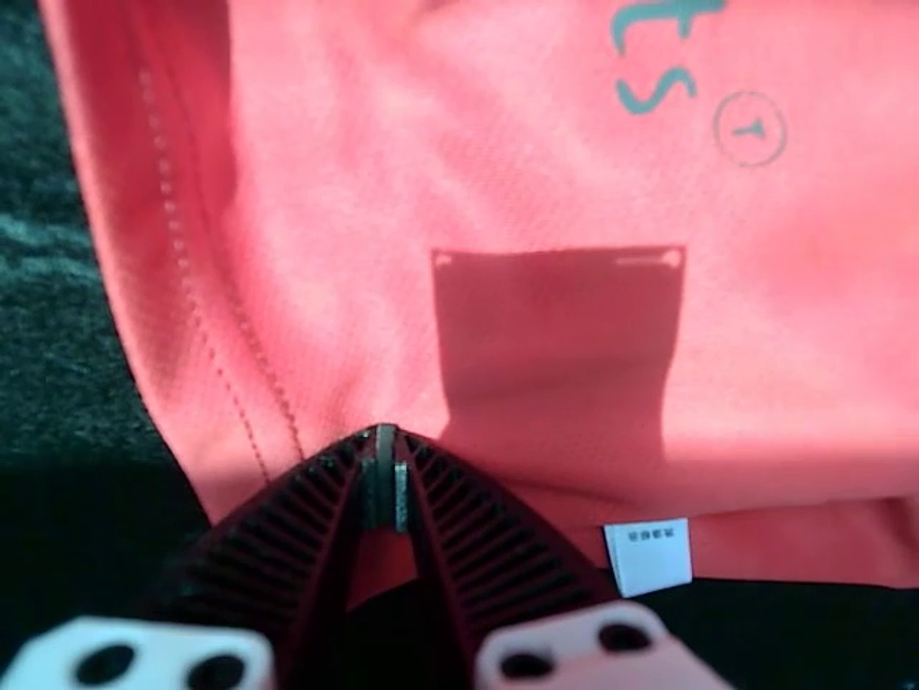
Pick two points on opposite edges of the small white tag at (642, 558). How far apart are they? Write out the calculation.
Actual size ≈ 1.6 cm
Edge pixels: (610, 561), (689, 554)
Apparent size = √((689 - 610)² + (561 - 554)²) = 79 px
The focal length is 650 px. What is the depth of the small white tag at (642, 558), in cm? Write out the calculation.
Depth = focal length × actual size / apparent size = 650 × 1.6 / 79 = 13.2 cm
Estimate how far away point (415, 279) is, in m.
0.119
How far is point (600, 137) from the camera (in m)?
0.116
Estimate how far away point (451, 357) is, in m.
0.122
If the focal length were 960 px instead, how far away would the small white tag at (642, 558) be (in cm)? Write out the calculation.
Depth = focal length × actual size / apparent size = 960 × 1.6 / 79 = 19.4 cm
